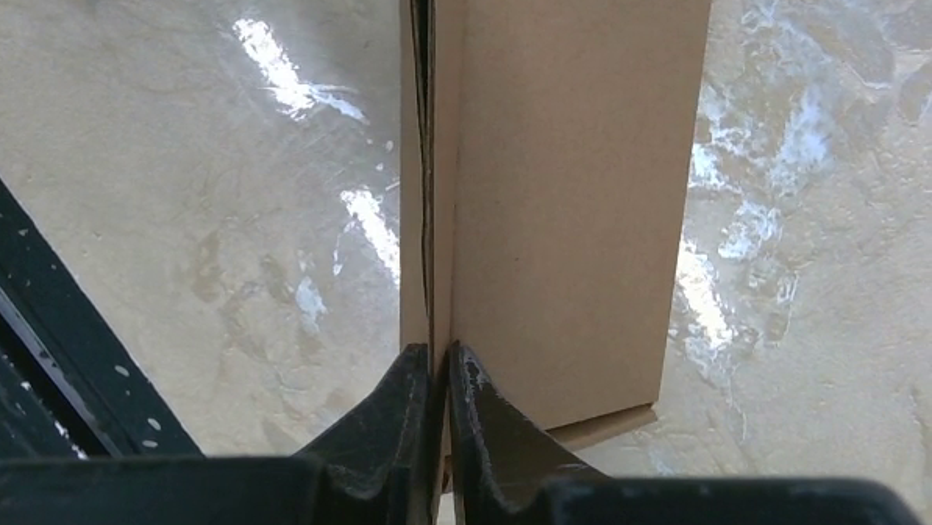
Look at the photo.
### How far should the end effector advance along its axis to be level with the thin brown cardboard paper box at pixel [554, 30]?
About 2.1 in along the axis.

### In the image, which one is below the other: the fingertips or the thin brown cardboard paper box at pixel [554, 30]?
In the image, the fingertips are below the thin brown cardboard paper box at pixel [554, 30].

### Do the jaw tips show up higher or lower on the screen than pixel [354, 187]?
The jaw tips are lower in the 2D image.

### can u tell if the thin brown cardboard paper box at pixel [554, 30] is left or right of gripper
For the thin brown cardboard paper box at pixel [554, 30], it's right.

